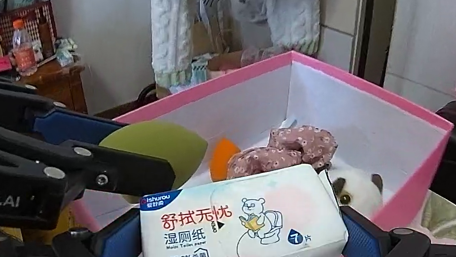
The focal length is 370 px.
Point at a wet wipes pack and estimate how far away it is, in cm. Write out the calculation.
Location: (241, 233)
Endpoints: (142, 253), (340, 212)
Span in the image = √((340 − 142)² + (253 − 212)²) = 202 px
True span ≈ 7.1 cm
Depth = focal length × true span / span in the image = 370 × 7.1 / 202 = 13.0 cm
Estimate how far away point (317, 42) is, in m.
1.254
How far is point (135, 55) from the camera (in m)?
1.551
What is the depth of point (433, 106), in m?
0.931
